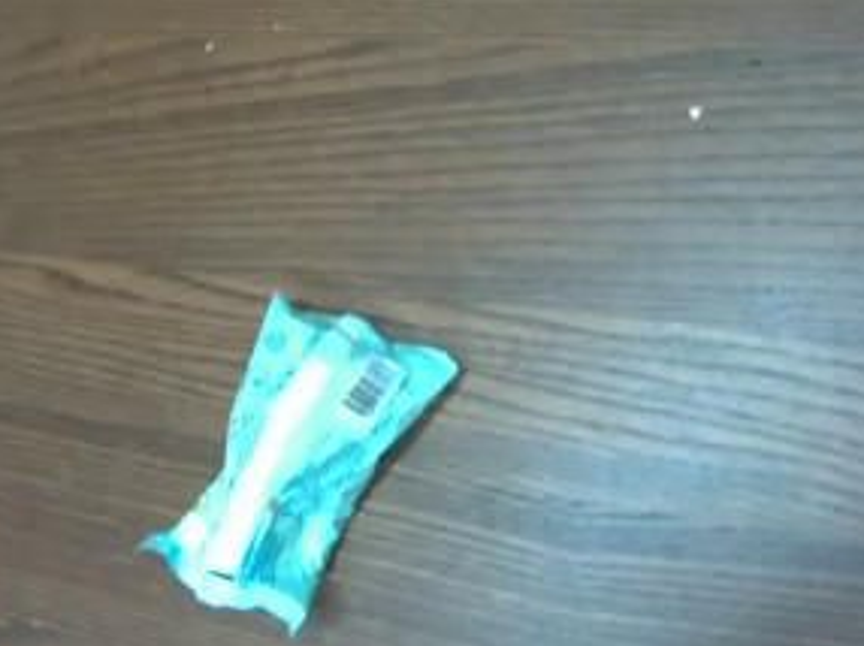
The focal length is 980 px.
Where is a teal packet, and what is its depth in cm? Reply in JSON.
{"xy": [336, 390], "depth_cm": 38.3}
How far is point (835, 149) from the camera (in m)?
0.392
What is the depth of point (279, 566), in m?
0.373
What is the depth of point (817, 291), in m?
0.377
